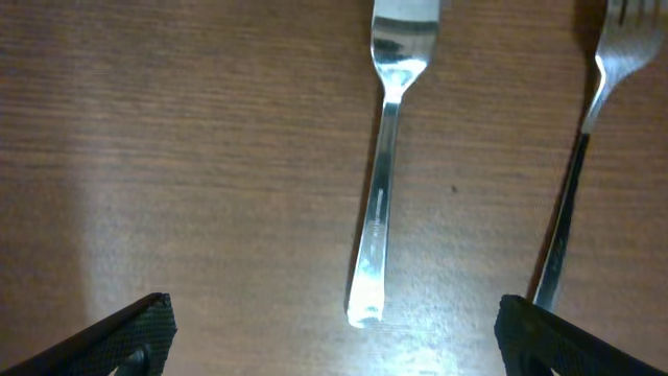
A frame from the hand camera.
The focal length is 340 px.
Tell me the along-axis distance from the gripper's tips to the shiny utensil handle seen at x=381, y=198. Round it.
3 in.
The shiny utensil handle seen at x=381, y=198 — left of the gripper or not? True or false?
false
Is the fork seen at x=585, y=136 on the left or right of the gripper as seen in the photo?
Pretty sure it's right.
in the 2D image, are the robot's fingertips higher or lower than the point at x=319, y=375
In the 2D image, the robot's fingertips appear higher than the point at x=319, y=375.
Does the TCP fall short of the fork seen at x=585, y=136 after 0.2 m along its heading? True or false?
false
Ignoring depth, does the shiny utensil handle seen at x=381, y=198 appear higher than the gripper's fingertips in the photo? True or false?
True.
